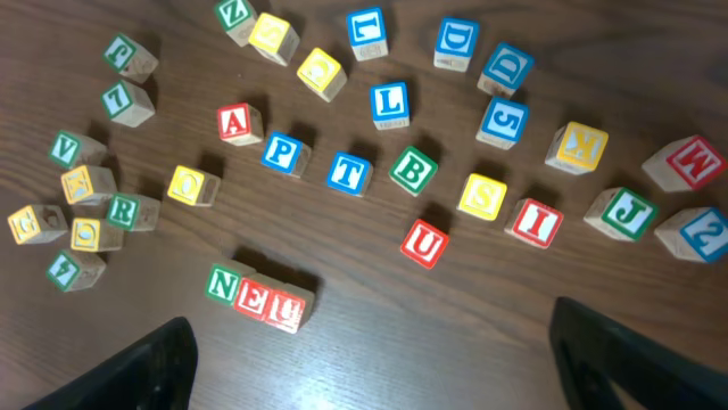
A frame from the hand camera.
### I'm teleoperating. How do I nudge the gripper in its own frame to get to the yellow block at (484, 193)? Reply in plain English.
Go 0.096 m to the right, 0.043 m down and 0.197 m forward.

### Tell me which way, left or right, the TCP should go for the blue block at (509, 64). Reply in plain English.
Going by the photo, right.

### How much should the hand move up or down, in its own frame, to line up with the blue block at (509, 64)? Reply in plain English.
Nudge it 0.050 m up.

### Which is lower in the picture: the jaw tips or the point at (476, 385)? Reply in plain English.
In the picture, the point at (476, 385) appears lower than the jaw tips.

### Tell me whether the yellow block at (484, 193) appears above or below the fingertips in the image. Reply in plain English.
The yellow block at (484, 193) appears above the fingertips in the image.

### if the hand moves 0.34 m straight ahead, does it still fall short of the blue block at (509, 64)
No

